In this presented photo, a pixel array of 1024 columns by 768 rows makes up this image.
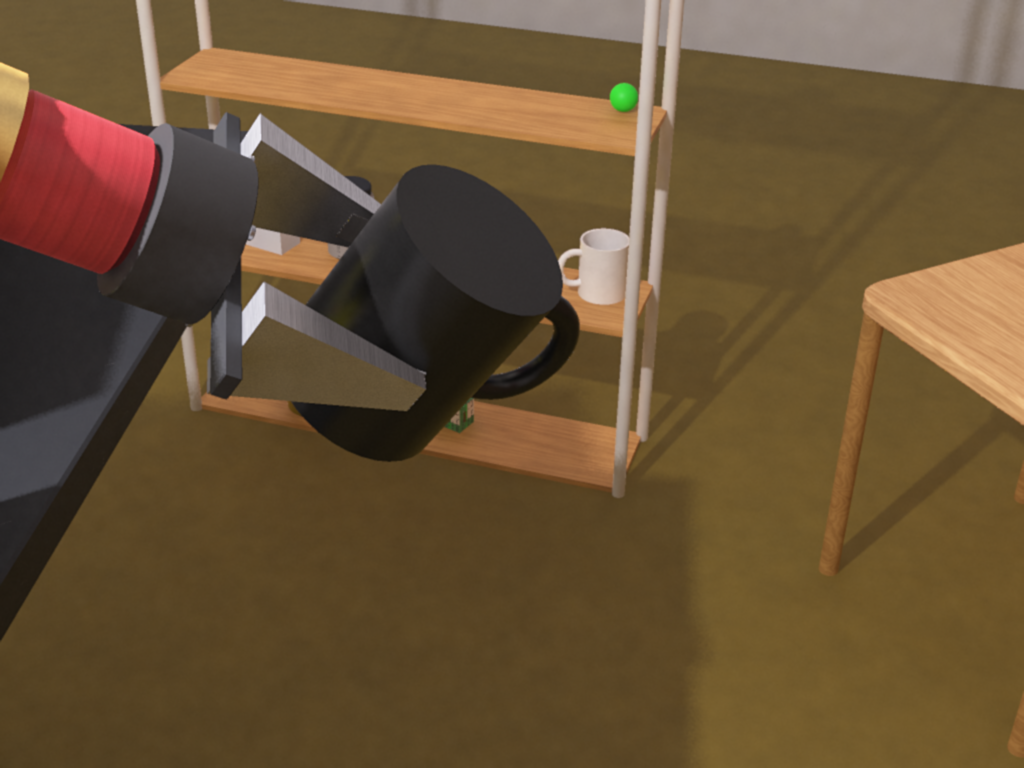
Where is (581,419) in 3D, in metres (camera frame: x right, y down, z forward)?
(0.117, 0.060, 2.328)

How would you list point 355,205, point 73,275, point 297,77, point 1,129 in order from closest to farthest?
point 1,129
point 355,205
point 73,275
point 297,77

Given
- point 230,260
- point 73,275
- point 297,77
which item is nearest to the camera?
point 230,260

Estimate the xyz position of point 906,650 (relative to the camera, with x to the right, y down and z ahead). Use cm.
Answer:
(53.4, 36.1, 187.6)

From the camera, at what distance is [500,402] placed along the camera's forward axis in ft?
7.766

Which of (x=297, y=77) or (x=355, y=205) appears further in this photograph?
(x=297, y=77)

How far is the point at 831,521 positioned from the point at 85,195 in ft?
5.477

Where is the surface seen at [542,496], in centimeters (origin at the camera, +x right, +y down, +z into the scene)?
(4.7, 17.4, 214.9)

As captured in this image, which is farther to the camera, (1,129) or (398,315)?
(398,315)

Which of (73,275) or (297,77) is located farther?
(297,77)

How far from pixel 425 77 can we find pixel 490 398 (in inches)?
62.89

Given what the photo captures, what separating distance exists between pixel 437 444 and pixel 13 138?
185.9 centimetres

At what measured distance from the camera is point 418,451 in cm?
50.5

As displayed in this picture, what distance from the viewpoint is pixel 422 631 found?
189.3cm

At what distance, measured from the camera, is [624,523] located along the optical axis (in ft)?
6.878

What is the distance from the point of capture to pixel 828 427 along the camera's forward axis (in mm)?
2319

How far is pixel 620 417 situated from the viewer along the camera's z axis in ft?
6.788

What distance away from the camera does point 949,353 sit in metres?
1.648

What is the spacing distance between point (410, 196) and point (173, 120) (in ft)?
10.126

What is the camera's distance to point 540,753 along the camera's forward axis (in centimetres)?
171.4

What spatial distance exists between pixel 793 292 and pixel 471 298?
233.9cm

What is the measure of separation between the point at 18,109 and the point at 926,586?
5.876 feet

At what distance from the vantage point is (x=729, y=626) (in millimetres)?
1910
